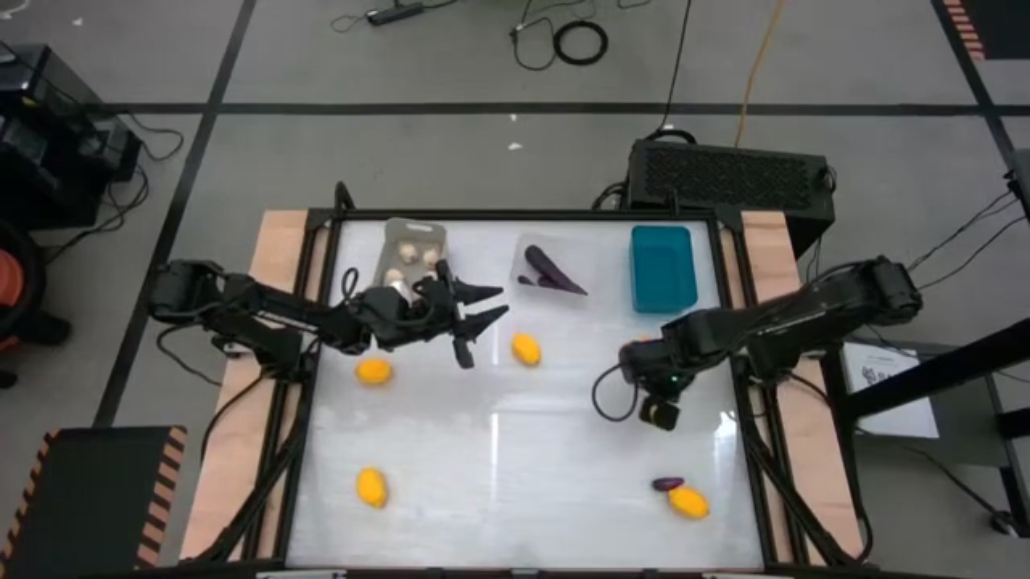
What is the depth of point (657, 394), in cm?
86.6
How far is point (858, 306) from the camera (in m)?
0.65
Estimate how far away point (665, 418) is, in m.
0.83
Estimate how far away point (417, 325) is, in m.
0.80
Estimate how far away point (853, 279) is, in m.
0.66
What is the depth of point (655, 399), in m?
0.85
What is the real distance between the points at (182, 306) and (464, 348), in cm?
38.2
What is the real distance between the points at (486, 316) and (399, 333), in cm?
13.8
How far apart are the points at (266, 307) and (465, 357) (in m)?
0.29
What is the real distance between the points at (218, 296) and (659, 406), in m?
0.70
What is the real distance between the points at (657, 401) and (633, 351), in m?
0.14
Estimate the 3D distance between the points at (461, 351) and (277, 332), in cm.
35.7
